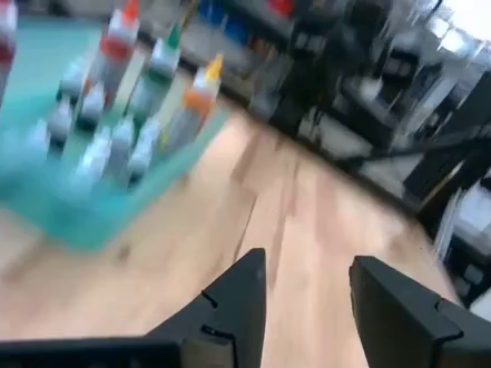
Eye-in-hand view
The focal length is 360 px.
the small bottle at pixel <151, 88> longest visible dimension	10.6 centimetres
